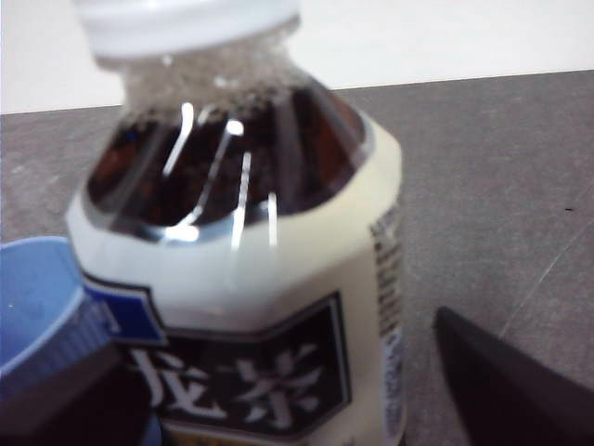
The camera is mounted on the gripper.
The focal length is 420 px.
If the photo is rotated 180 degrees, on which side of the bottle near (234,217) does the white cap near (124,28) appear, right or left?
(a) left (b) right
b
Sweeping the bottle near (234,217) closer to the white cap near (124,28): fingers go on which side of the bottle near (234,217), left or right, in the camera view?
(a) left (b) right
b
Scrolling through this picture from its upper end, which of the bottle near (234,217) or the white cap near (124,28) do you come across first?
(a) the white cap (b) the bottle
a
